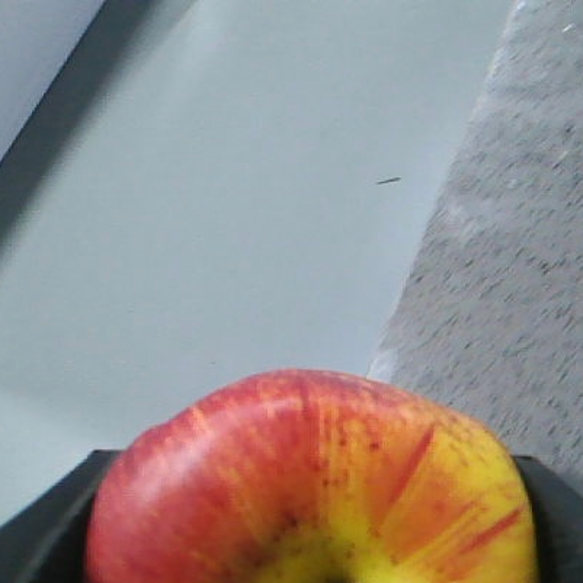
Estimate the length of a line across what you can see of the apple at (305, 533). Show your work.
Real size ≈ 5.7 cm
Opposite edges: (87, 533), (534, 533)
Size in the image = 534 - 87 = 447 px
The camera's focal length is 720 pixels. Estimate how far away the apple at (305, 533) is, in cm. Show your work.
Distance from the camera = focal length * real size / size in the image = 720 * 5.7 / 447 = 9.2 cm
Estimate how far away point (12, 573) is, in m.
0.079
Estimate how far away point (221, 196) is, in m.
1.542
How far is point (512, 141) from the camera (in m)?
0.366
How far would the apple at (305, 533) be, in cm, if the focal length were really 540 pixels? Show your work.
Distance from the camera = focal length * real size / size in the image = 540 * 5.7 / 447 = 6.9 cm
